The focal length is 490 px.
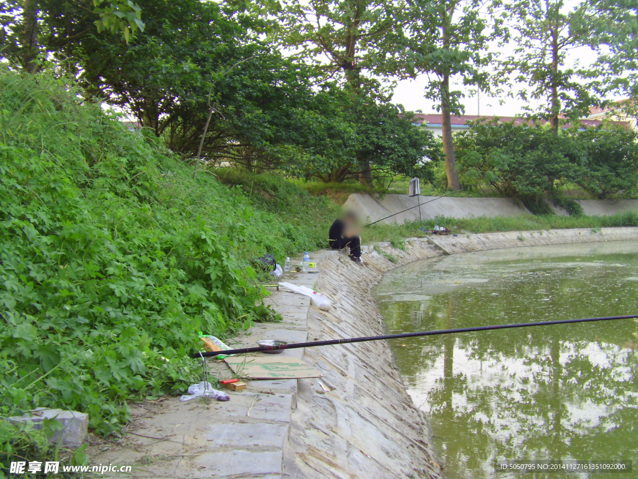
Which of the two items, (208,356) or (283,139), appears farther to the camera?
(283,139)

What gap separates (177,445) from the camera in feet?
7.91

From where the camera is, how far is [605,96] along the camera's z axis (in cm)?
2478

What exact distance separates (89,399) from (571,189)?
29115mm

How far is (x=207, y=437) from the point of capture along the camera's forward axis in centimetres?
250

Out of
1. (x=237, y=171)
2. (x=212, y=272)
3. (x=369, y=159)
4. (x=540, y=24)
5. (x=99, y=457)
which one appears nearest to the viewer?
(x=99, y=457)

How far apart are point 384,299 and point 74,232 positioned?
649 centimetres

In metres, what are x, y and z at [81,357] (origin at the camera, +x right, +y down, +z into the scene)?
(-1.29, 0.64, 2.65)

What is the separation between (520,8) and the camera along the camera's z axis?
24.0m

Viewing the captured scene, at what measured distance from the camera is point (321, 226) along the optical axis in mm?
13734

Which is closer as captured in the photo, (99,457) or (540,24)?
(99,457)

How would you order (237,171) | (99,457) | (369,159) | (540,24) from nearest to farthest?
(99,457) < (237,171) < (369,159) < (540,24)

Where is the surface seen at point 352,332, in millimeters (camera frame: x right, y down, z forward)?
(416, 1163, 6078)

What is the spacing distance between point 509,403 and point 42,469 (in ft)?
12.4

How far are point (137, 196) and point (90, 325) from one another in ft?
11.7

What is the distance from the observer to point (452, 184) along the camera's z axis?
22.9 meters

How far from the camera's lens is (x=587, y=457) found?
3549 mm

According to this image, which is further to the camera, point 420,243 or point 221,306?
point 420,243

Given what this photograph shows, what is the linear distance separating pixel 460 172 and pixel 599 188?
7818mm

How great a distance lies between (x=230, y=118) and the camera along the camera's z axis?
1095 cm

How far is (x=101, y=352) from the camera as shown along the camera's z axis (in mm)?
2770

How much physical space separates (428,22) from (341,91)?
3.04 meters

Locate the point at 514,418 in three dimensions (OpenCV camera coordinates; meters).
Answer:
(1.66, 1.52, 4.14)
